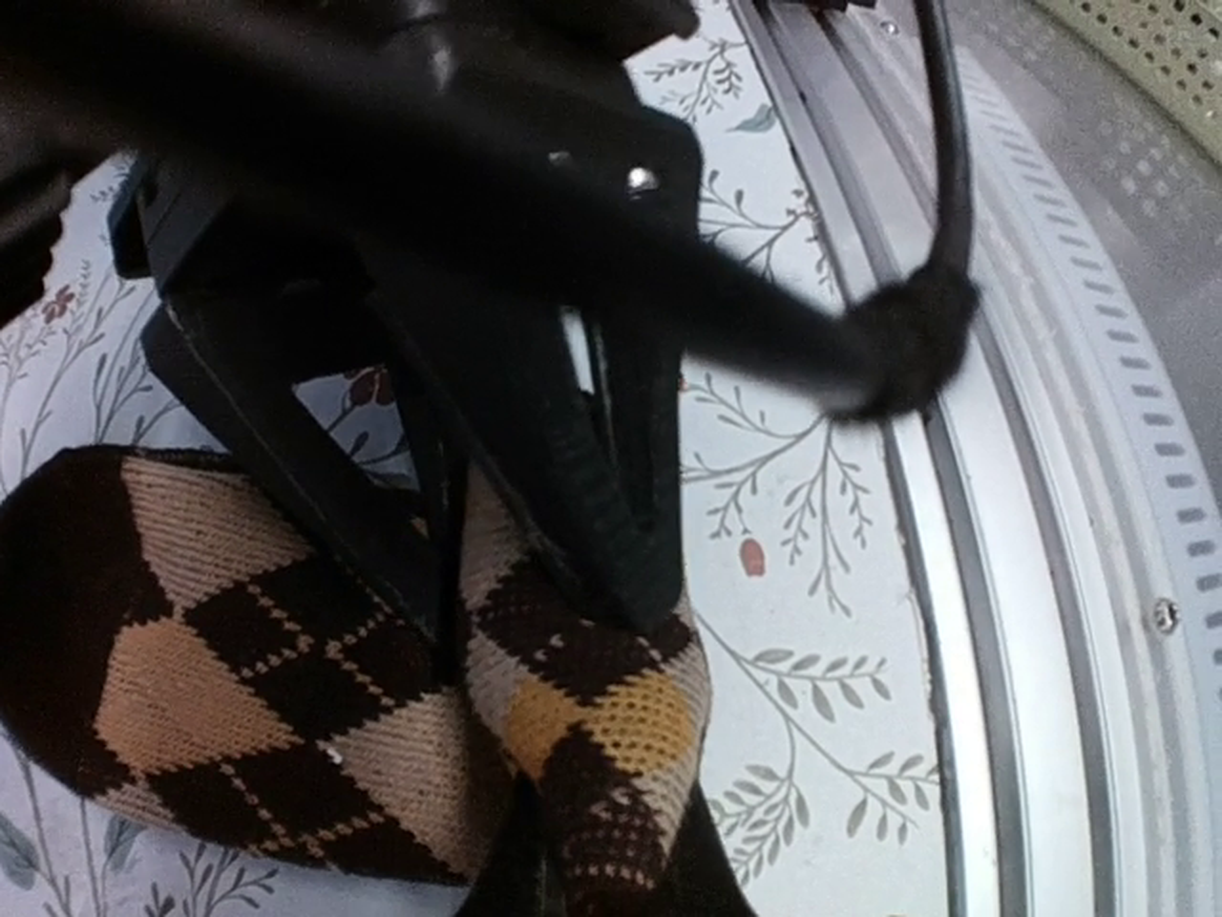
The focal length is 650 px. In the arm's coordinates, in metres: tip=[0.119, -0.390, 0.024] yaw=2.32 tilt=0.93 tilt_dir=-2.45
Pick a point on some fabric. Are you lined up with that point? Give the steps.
Fabric: at (228, 667)
Spot straight below the gripper: (607, 779)
Gap right in the image ~ -0.071 m
Gap up in the image ~ 0.014 m
Image right, in the arm's axes = (cos(yaw), sin(yaw)) = (cos(2.32), sin(2.32)) = (-0.681, 0.732)
Image up, in the arm's axes = (-sin(yaw), cos(yaw)) = (-0.732, -0.681)
Move = gap right * image right + gap up * image up = -0.071 * (-0.681, 0.732) + 0.014 * (-0.732, -0.681) = (0.038, -0.062) m
New position = tip + move = (0.119, -0.390) + (0.038, -0.062) = (0.157, -0.452) m
Length of the move = sqrt(0.038**2 + (-0.062)**2) = 0.073 m
Lined up (within 0.02 m)? 0.073 >= 0.02, so no
